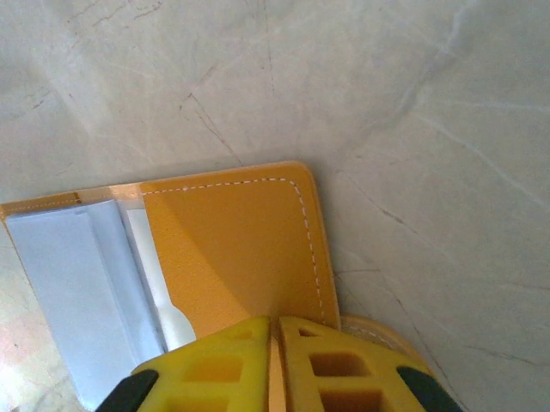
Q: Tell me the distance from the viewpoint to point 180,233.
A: 10.3 cm
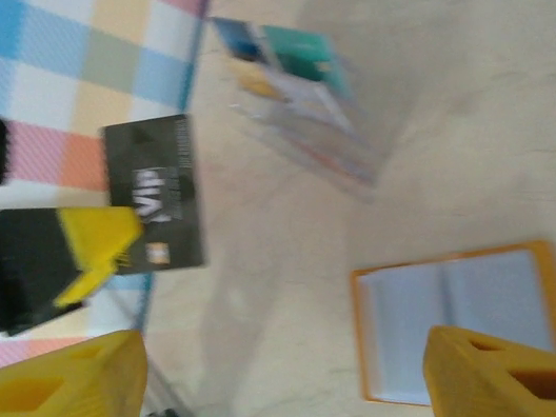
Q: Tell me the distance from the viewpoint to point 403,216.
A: 33.9 cm
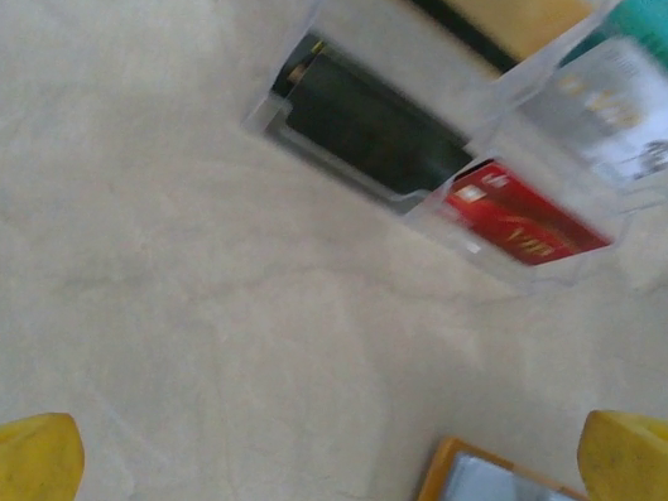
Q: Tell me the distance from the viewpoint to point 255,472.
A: 22.6 cm
